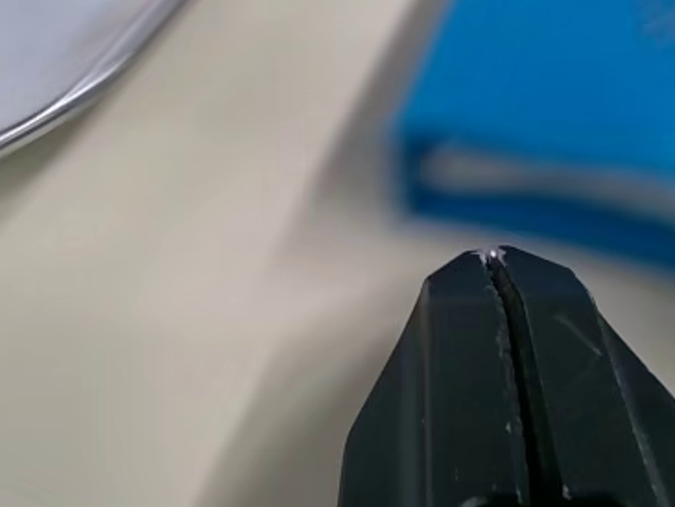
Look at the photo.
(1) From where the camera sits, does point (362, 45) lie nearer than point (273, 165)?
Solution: No.
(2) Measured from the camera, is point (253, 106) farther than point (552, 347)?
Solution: Yes.
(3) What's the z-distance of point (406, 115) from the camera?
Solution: Approximately 4.3 inches.
